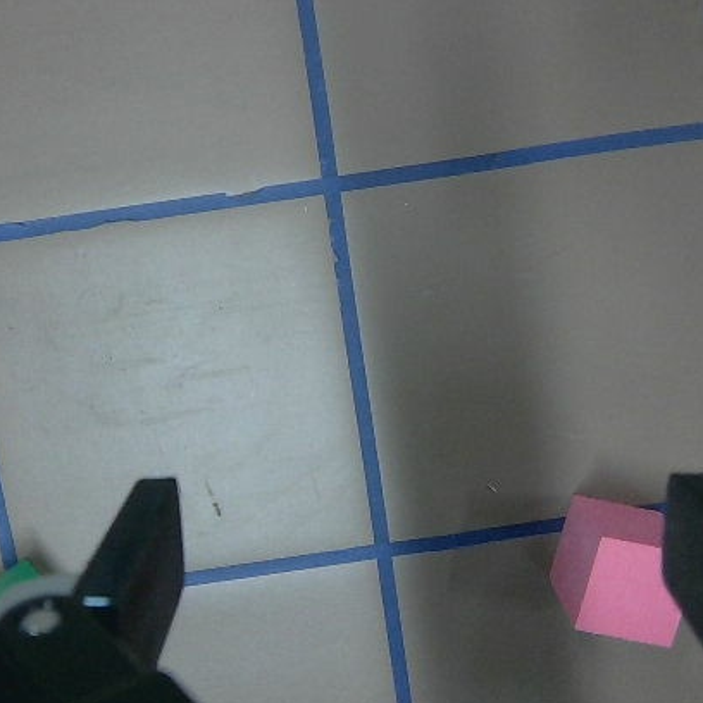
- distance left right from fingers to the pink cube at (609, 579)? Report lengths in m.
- Should be 0.124 m right.
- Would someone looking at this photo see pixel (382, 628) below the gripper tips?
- Yes.
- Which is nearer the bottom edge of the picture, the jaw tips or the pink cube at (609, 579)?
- The pink cube at (609, 579) is nearer the bottom of the picture than the jaw tips.
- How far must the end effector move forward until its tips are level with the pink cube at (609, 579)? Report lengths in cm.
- 27.7 cm in the pointing direction.
